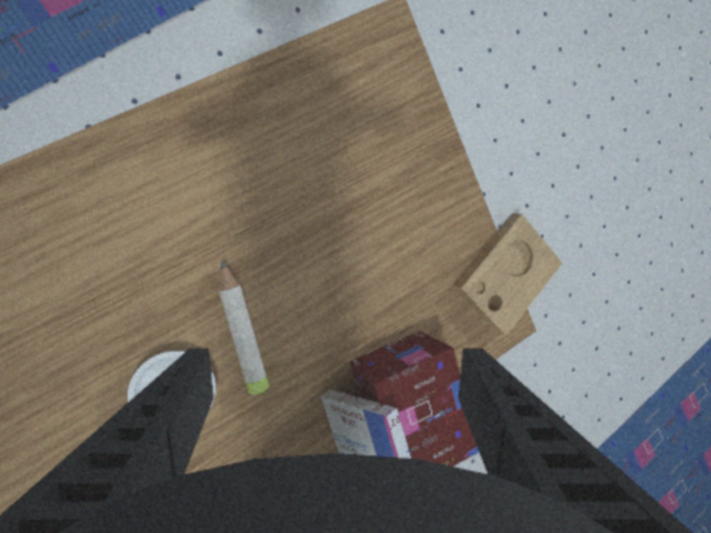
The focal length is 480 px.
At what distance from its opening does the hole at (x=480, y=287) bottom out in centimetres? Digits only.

0.4

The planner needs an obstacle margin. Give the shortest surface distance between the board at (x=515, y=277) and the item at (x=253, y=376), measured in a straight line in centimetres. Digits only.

17.8

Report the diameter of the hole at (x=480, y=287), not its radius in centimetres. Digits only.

1.1

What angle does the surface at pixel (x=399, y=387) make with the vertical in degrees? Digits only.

90

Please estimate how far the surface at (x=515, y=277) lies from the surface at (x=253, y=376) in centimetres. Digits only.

24.3

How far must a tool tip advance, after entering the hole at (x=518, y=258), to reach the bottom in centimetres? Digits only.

0.5

